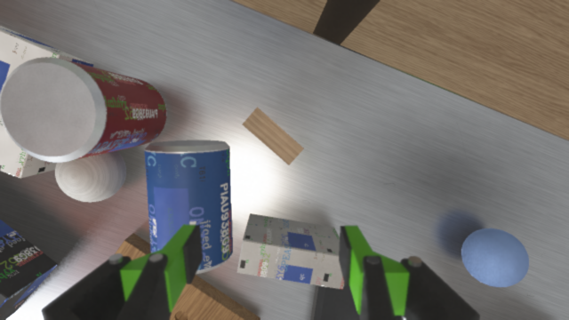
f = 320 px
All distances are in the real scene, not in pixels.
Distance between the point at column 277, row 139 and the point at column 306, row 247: 4.4 in
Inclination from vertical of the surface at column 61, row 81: 90 deg
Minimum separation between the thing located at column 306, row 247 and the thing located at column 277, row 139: 2.3 in
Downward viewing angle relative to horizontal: 82 deg
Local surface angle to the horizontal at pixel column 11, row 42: 1 deg
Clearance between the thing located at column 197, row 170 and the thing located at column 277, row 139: 1.1 in
